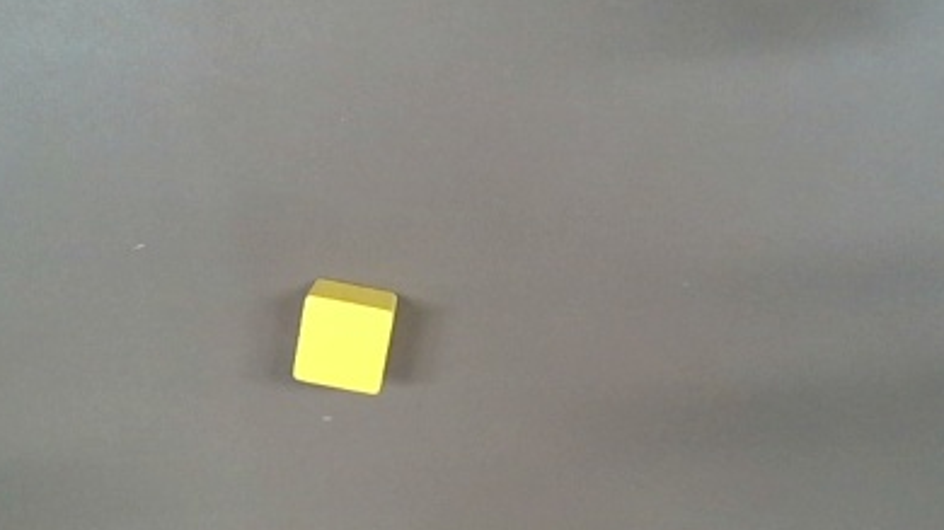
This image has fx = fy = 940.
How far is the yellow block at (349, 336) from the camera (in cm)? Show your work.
Physical size ≈ 4.8 cm
Edge pixels: (301, 328), (387, 344)
Apparent size = √((387 − 301)² + (344 − 328)²) = 87 px
Depth = focal length × physical size ÷ apparent size = 940 × 4.8 ÷ 87 = 51.9 cm
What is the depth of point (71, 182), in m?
0.55
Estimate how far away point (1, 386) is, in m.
0.57
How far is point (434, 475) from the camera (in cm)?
58.6
